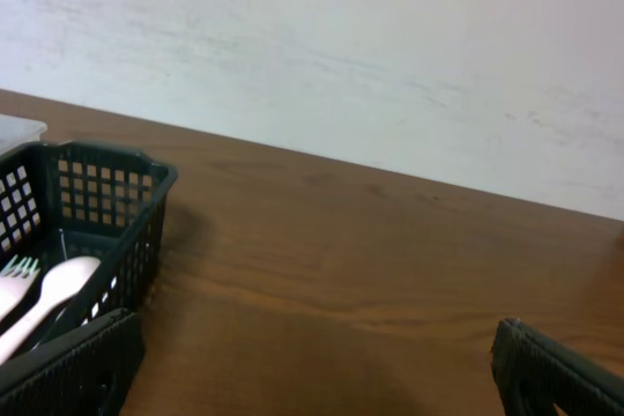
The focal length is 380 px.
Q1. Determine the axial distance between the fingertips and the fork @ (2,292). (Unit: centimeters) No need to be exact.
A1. about 14 centimeters

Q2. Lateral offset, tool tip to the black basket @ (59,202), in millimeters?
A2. 229 millimeters left

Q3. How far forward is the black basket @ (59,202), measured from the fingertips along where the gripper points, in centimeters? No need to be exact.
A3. about 23 centimeters

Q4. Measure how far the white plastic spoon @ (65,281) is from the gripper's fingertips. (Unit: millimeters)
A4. about 269 millimeters

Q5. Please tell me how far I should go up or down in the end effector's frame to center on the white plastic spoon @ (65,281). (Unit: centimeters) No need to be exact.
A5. 10 centimeters down

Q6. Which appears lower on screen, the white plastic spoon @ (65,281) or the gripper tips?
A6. the gripper tips

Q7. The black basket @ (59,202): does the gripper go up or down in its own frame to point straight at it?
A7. down

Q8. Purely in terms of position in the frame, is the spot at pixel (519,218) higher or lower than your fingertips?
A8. higher

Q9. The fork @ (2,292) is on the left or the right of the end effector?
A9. left

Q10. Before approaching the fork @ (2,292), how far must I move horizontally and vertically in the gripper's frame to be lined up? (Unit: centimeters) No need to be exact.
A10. 22 centimeters left, 9 centimeters down

